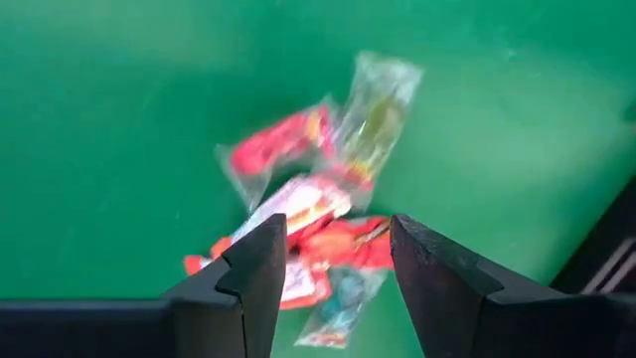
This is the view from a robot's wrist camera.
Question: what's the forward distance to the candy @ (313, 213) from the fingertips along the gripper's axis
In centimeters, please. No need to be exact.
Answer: 6 cm

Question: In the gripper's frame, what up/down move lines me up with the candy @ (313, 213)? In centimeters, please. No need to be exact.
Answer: 2 cm down

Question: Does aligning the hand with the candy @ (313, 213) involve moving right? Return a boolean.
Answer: False

